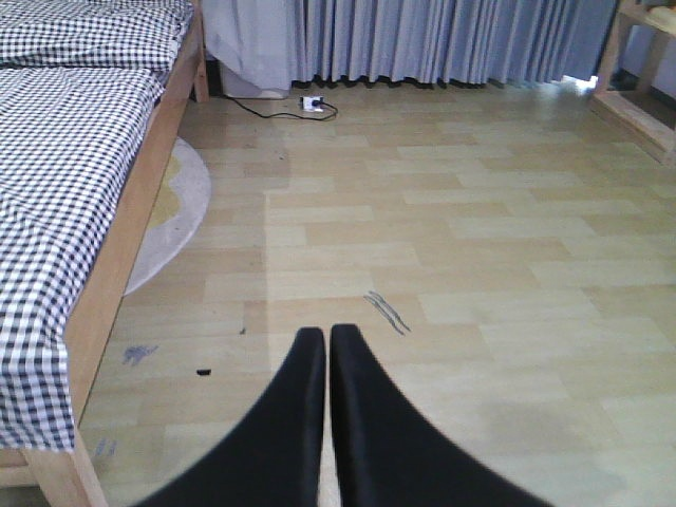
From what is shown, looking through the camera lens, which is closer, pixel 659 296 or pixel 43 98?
pixel 43 98

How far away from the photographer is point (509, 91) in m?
2.930

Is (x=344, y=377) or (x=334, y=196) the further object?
(x=334, y=196)

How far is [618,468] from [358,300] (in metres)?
0.707

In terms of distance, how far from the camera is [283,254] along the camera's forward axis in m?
1.638

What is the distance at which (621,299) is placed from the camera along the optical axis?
1529 mm

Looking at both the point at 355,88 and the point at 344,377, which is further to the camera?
the point at 355,88

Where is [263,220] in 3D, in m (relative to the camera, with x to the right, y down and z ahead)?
(-0.191, -0.033, 1.594)

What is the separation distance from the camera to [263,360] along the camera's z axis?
127.8 cm

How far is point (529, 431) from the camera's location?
115.8cm

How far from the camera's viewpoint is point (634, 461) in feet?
3.637

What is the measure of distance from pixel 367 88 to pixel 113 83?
1.874 meters

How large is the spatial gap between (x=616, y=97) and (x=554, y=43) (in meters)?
0.438

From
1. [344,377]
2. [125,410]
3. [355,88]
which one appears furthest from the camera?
[355,88]

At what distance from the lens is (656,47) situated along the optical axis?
264.7 cm

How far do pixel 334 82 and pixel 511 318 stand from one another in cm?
157.9

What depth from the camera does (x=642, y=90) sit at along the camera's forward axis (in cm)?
274.2

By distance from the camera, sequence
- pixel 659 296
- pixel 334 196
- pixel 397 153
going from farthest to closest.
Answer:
pixel 397 153
pixel 334 196
pixel 659 296

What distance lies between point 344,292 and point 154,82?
0.758m

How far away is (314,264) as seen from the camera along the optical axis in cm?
159.9

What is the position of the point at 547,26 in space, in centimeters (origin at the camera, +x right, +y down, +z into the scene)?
(116.2, -107.2, 276.5)

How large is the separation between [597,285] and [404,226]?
0.612 metres

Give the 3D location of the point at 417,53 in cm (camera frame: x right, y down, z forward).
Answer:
(49.5, -96.2, 283.6)
